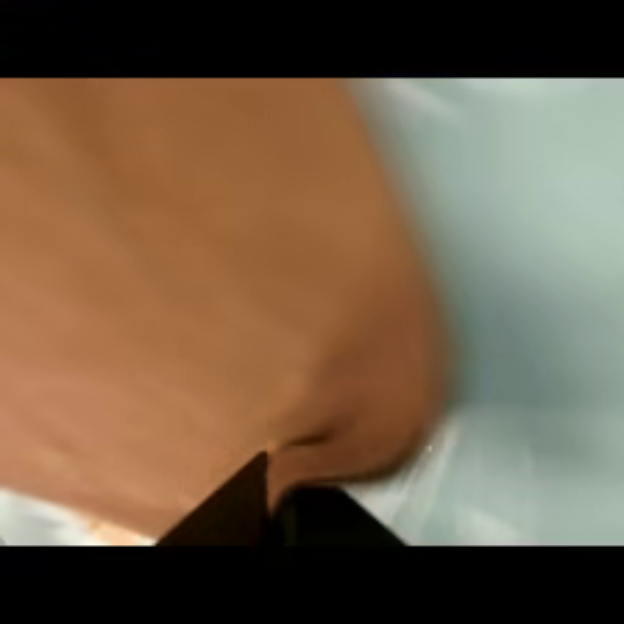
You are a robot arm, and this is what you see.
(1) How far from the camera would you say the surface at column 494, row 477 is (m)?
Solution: ~0.163 metres.
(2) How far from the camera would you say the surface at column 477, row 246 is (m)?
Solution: ~0.130 metres.
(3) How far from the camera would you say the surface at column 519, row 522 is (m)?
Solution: ~0.166 metres.
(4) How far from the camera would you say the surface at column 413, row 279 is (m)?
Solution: ~0.145 metres.
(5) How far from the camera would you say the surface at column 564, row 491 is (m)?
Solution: ~0.152 metres.
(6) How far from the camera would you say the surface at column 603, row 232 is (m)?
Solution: ~0.113 metres.
